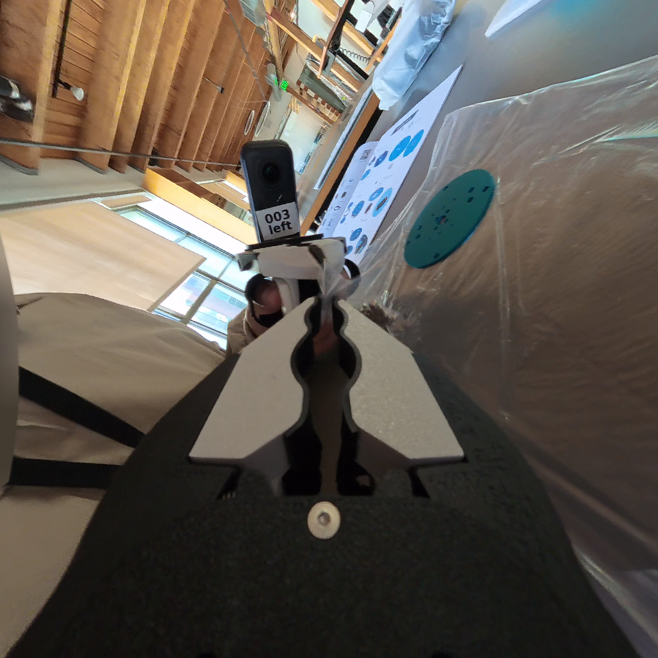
Prompt: At what distance from the camera does the printed sheet at 377,177 appear? Roughly is fine.
Response: 423mm

Prompt: At what distance from the camera does the spot at pixel 107,218 appear? Roughly is fine.
Response: 3095mm

Prompt: At what distance from the camera does the spot at pixel 471,273 appear? Roughly is fine.
Response: 164mm

